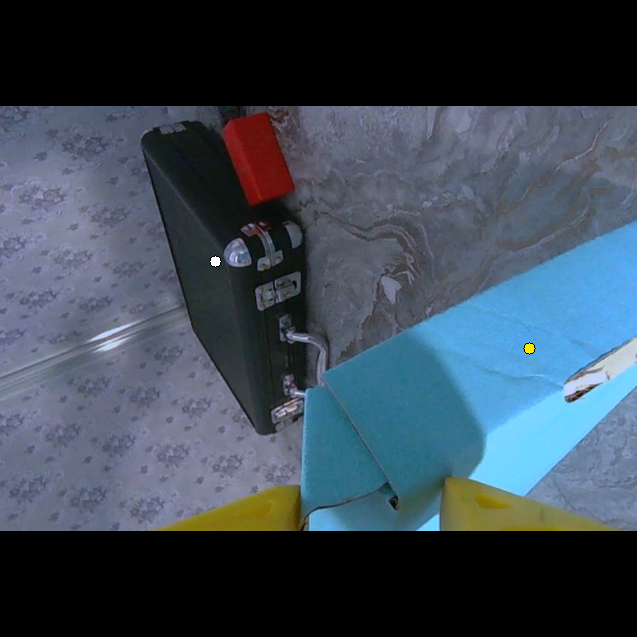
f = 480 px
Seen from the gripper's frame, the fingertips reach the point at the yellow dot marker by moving 37 mm right, 18 mm up and 31 mm forward.
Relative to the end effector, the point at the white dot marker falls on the left.
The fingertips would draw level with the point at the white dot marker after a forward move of 304 mm.
